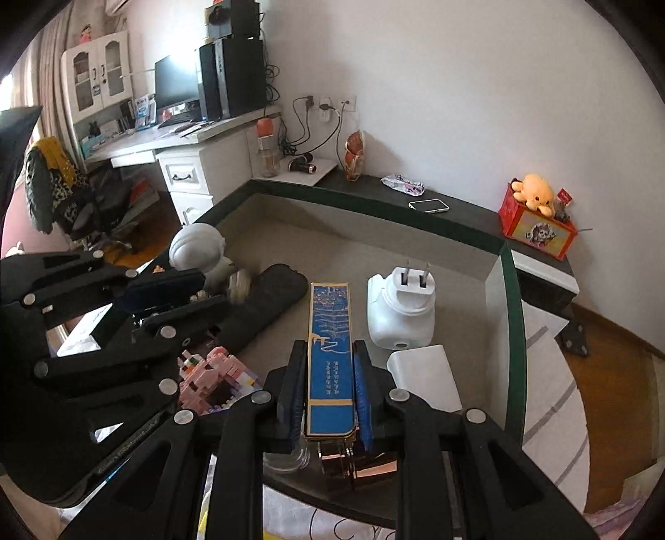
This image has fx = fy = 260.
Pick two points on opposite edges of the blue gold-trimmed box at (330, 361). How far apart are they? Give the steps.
Physical size ≈ 1.8 cm
Opposite edges: (308, 361), (351, 361)
Apparent size = 351 - 308 = 43 px
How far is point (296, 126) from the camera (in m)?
1.06
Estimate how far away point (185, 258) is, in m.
0.18
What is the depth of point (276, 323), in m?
0.20
